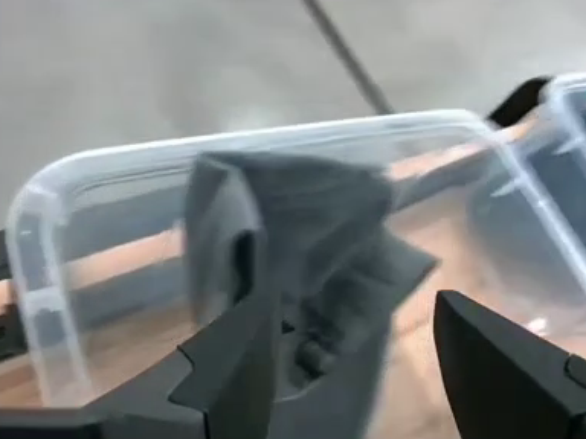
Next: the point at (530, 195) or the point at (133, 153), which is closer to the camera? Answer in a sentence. The point at (133, 153) is in front.
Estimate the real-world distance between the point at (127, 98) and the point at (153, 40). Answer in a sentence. I'd say 27.0 centimeters.
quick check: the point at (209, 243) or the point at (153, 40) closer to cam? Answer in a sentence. The point at (209, 243) sits closer.
